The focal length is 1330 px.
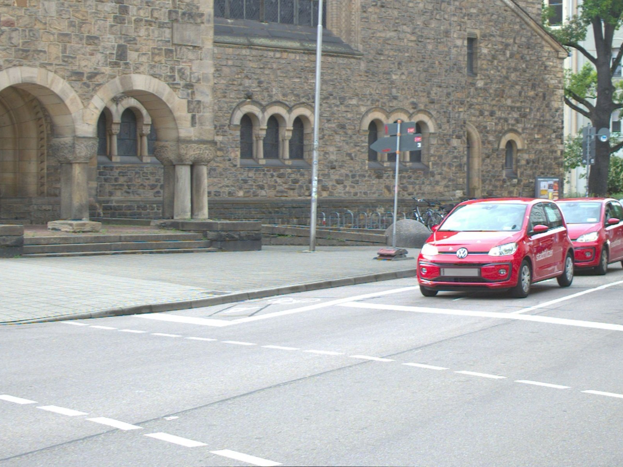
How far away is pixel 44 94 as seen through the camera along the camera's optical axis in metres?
34.5

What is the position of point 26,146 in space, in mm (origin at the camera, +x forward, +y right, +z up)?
(34692, -7417, 2257)

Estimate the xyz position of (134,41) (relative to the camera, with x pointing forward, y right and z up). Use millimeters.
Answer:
(29994, -3976, 4291)

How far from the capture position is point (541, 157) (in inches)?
2011

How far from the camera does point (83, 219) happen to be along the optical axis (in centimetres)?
2976

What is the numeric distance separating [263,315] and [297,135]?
978 inches

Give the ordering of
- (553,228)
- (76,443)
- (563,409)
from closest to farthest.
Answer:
1. (76,443)
2. (563,409)
3. (553,228)

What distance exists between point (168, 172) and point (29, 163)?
5326mm

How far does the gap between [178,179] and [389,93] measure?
14.6 m

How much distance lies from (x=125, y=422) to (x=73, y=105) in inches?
833

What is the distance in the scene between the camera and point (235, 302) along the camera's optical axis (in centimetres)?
1952

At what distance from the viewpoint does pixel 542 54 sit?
50.9m

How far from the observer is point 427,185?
45.8m

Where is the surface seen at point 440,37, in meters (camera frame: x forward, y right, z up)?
(46.02, 4.45, 6.70)

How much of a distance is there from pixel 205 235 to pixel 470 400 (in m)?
20.3

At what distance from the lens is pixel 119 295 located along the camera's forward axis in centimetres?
1953

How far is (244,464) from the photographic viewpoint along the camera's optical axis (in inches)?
299

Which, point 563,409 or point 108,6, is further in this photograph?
point 108,6

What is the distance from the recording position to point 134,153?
1533 inches

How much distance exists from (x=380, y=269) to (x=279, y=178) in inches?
627

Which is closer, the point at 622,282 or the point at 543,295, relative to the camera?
the point at 543,295

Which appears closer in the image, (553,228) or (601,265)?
(553,228)

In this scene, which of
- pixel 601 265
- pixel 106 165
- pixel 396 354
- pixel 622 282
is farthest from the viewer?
pixel 106 165
